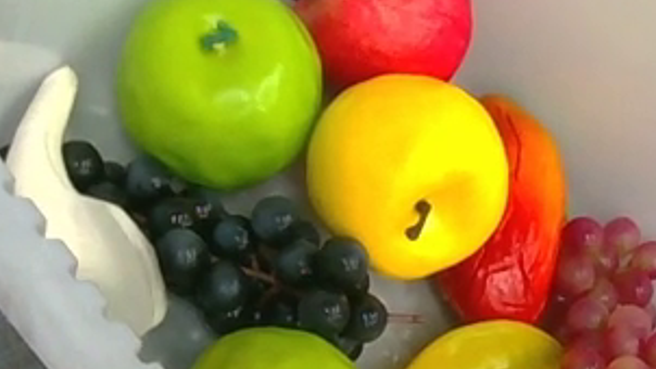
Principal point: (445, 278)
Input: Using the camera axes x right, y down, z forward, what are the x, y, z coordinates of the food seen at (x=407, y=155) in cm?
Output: (-1.4, -4.4, 33.6)
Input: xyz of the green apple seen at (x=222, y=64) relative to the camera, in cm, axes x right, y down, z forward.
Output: (-7.7, -7.4, 32.5)
